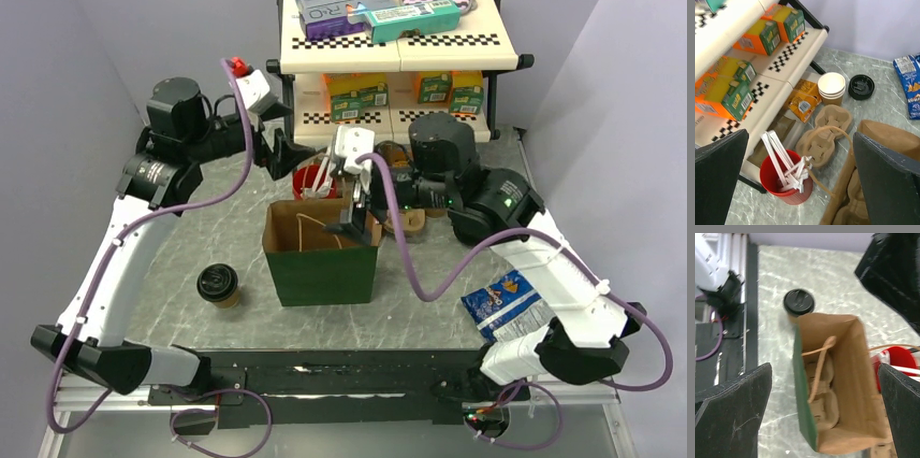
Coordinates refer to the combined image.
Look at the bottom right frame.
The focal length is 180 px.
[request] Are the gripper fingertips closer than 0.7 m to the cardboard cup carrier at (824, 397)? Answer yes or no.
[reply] yes
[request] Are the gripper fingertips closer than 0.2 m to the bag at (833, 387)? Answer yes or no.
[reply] no
